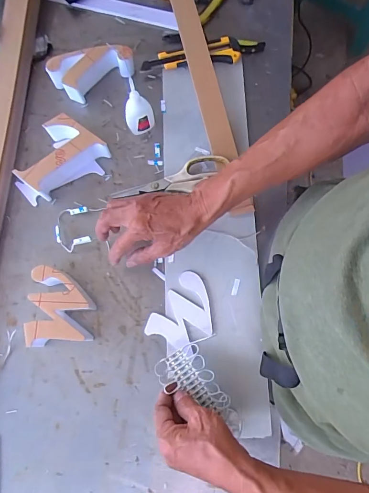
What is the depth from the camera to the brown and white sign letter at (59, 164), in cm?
54.8
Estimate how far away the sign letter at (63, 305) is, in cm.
49.6
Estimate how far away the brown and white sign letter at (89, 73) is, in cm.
58.2
